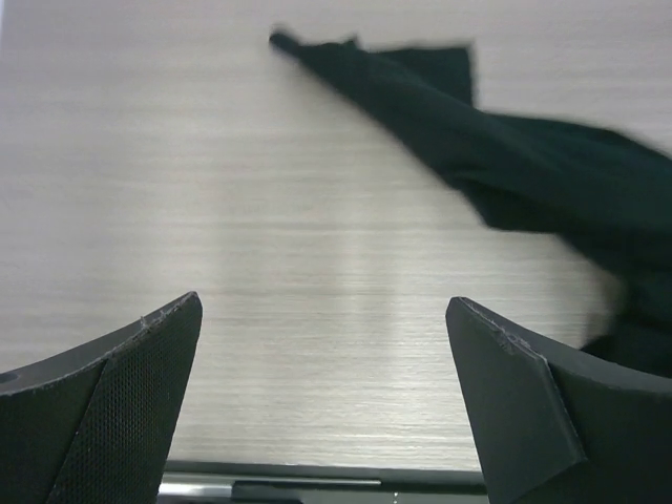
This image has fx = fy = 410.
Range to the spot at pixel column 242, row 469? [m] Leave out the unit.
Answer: 0.385
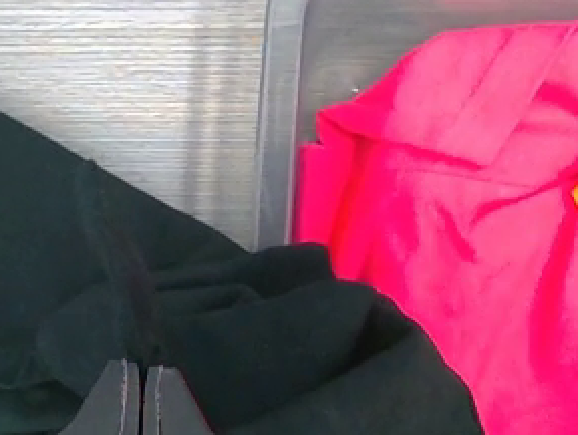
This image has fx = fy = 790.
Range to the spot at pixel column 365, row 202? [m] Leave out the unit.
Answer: 0.344
